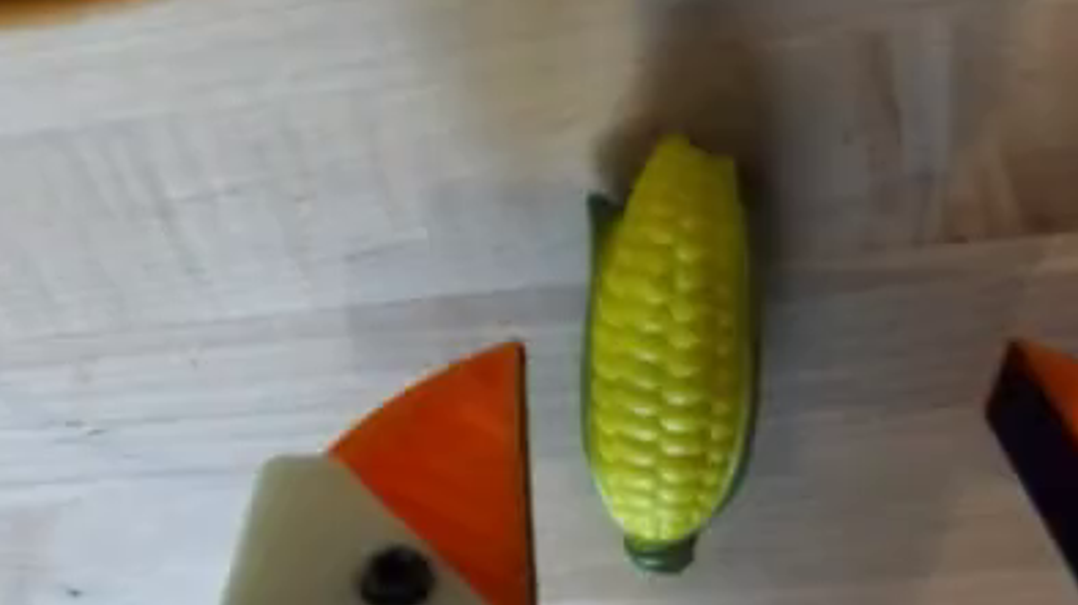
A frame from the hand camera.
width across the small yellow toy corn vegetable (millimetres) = 33
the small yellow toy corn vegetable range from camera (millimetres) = 184
